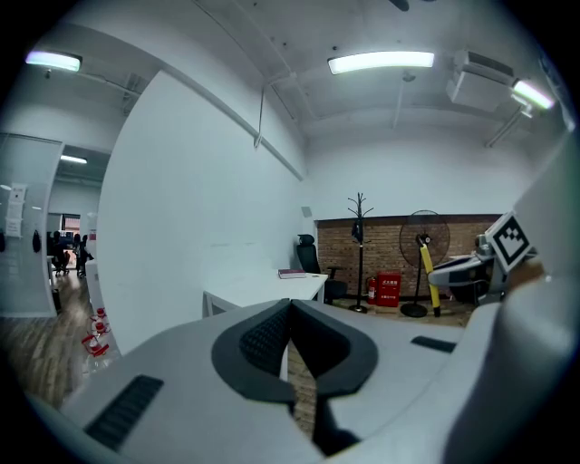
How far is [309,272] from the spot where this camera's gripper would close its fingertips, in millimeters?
1882

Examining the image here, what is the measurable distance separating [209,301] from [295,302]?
0.918 metres

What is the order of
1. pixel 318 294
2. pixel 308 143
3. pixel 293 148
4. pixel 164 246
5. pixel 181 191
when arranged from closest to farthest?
pixel 164 246 < pixel 181 191 < pixel 318 294 < pixel 293 148 < pixel 308 143

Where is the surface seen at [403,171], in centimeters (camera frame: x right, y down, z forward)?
(199.2, -105.6, 187.3)

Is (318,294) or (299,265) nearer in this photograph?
(318,294)

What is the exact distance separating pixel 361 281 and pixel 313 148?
2.664 metres

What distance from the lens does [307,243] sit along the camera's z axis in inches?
79.27

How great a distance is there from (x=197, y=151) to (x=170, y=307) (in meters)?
0.978

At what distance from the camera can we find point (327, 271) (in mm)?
2506

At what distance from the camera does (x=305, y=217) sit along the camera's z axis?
8.336ft

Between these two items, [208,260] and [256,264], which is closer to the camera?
[208,260]

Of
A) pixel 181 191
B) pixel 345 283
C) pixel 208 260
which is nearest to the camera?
pixel 181 191

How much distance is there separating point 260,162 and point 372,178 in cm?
192.0

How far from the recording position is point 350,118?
1973mm

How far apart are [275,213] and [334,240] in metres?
1.393

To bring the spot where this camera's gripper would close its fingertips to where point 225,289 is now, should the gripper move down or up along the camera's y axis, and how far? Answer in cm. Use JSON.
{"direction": "down", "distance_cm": 32.9}

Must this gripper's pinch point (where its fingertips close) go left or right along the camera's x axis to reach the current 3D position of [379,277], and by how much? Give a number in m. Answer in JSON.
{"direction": "right", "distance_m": 1.447}

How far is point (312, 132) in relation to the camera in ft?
8.051

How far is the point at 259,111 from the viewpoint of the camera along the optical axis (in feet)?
4.031

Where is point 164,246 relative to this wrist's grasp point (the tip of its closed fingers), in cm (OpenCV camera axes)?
(-68.0, 2.7, 47.3)

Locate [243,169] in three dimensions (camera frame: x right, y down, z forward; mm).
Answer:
(-418, -570, 1139)

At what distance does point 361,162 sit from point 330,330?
2807 millimetres

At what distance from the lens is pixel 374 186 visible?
6.837 feet

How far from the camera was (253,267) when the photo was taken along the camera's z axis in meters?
1.230

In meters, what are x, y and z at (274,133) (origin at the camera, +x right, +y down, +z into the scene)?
(-0.195, -1.240, 1.503)

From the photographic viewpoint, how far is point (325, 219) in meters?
2.413
